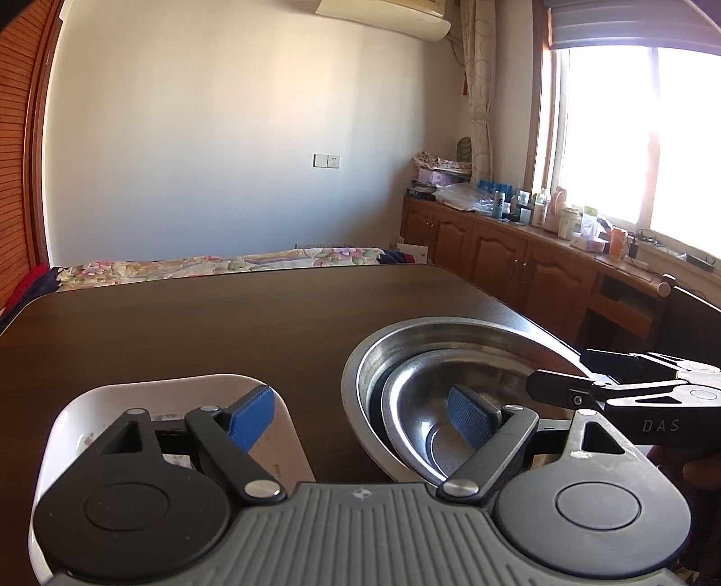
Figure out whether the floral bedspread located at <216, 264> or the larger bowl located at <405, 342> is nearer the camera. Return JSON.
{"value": "larger bowl"}
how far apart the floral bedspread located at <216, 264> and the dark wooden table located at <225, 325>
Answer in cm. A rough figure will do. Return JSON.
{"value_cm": 102}
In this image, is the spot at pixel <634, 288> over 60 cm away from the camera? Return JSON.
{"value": true}
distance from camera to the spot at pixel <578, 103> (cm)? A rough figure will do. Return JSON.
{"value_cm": 132}
